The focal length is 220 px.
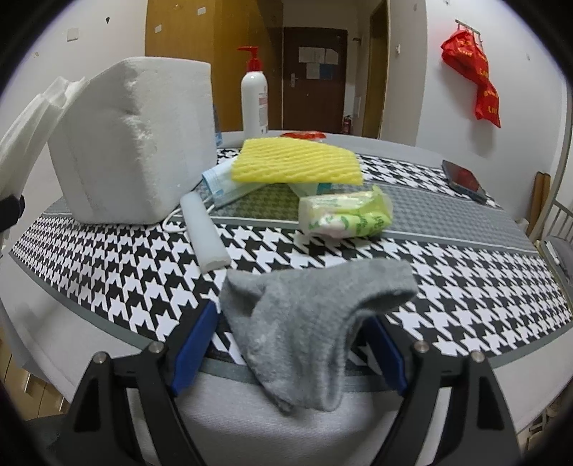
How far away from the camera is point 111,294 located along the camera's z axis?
0.123 metres

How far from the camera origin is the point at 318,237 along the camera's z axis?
17.6cm

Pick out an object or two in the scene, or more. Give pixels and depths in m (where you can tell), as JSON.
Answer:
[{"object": "blue face mask", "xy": [222, 183], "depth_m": 0.199}, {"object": "yellow foam net", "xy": [297, 165]}, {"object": "grey sock", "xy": [308, 315], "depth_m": 0.069}, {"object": "pump bottle", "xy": [254, 97], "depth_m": 0.309}, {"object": "houndstooth tablecloth", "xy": [466, 272], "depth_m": 0.141}, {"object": "green tissue pack", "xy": [344, 215], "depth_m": 0.149}]

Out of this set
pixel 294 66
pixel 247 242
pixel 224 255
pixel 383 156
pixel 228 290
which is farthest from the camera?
pixel 294 66

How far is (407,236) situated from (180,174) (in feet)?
0.766

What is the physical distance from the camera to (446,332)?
0.104 metres

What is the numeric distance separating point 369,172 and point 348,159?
0.419 feet

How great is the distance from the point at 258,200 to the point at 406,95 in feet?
5.086

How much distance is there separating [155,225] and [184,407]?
0.552 ft

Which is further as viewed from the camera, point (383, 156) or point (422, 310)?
point (383, 156)

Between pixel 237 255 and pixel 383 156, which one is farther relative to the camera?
pixel 383 156

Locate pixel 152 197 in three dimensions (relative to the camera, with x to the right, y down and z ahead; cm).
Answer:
(-12.2, -4.2, 16.9)

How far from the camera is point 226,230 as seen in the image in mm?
183

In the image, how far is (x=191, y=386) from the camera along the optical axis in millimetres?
85

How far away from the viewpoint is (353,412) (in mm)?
77

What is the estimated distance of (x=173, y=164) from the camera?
0.622 ft

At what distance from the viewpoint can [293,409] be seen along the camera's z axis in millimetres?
80

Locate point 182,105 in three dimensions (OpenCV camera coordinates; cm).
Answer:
(-11.2, -14.7, 17.9)
